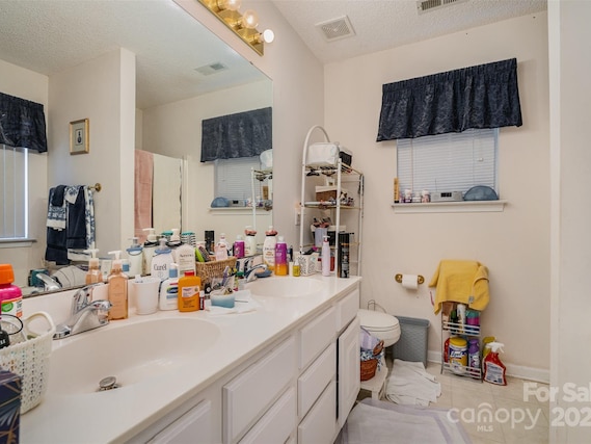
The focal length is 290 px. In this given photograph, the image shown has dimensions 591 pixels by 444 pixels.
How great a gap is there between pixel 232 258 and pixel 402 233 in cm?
161

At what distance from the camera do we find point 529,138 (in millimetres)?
2053

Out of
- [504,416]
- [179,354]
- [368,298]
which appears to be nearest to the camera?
[179,354]

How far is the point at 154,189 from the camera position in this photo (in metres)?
1.20

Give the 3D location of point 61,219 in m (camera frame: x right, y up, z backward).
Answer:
(-0.72, 0.01, -0.91)

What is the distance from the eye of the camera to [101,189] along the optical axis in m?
1.01

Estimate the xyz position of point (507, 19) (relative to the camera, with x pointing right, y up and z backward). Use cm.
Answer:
(153, 146, -209)

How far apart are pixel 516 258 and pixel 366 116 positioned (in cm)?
161

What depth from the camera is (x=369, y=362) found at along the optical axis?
73.3 inches

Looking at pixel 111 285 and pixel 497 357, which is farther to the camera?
pixel 497 357

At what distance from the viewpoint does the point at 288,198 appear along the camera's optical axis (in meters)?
2.07

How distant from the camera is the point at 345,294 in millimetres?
1487

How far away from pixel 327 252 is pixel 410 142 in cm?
134

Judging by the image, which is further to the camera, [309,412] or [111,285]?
[309,412]

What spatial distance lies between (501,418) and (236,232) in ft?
6.20

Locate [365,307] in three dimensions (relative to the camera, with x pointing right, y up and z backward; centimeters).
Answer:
(62, -76, -258)

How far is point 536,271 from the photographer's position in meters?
2.05

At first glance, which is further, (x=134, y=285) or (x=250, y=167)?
(x=250, y=167)

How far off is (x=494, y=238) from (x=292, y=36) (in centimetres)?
212

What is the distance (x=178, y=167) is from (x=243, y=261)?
575 mm

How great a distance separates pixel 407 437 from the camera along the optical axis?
1.50 meters

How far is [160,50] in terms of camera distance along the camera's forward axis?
1218 mm

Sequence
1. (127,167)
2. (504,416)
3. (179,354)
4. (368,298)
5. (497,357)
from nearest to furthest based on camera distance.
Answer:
(179,354) → (127,167) → (504,416) → (497,357) → (368,298)
